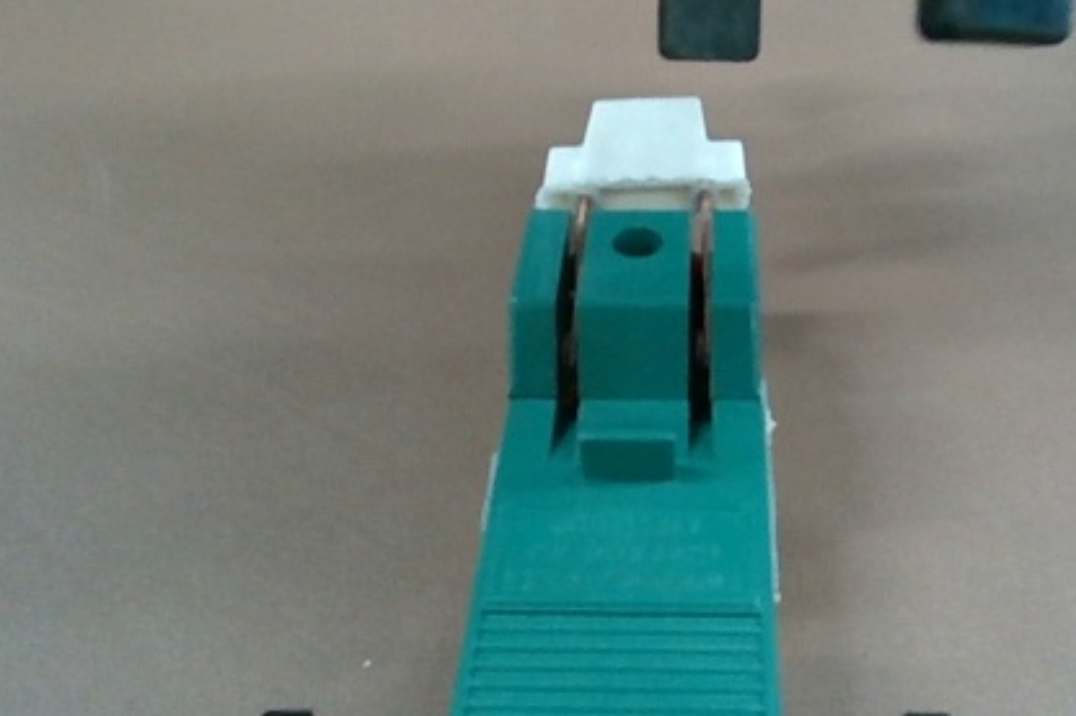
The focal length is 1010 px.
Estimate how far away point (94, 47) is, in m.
0.345
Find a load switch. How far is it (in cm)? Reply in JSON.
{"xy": [624, 619], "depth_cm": 13.9}
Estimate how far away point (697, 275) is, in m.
0.176
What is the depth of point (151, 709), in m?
0.164
